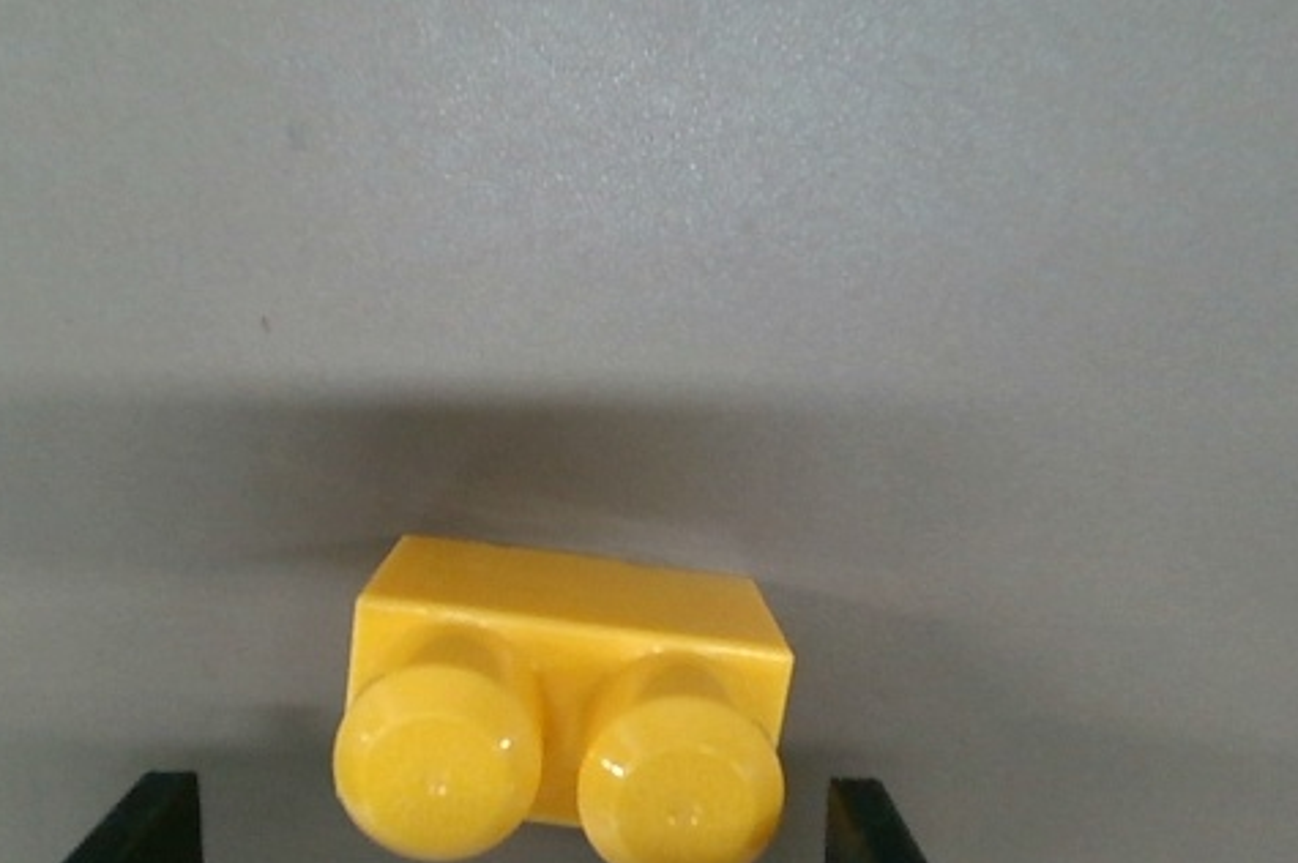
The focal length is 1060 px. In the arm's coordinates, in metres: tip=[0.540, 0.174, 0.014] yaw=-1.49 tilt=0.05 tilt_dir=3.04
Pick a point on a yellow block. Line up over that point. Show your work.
Yellow block: at (564, 716)
Going straight down, the gripper lands at: (527, 734)
Offset right in the image ≈ 0.008 m
Offset up in the image ≈ 0.019 m
Image right, in the arm's axes = (cos(yaw), sin(yaw)) = (cos(-1.49), sin(-1.49)) = (0.081, -0.997)
Image up, in the arm's axes = (-sin(yaw), cos(yaw)) = (0.997, 0.081)
Move = offset right · image right + offset up · image up = 0.008 · (0.081, -0.997) + 0.019 · (0.997, 0.081) = (0.020, -0.006) m
Goal = tip + move = (0.540, 0.174) + (0.020, -0.006) = (0.560, 0.168) m
Distance to move = √(0.020² + (-0.006)²) = 0.021 m
Lined up before the move (within 0.02 m)? 0.021 ≥ 0.02, so no
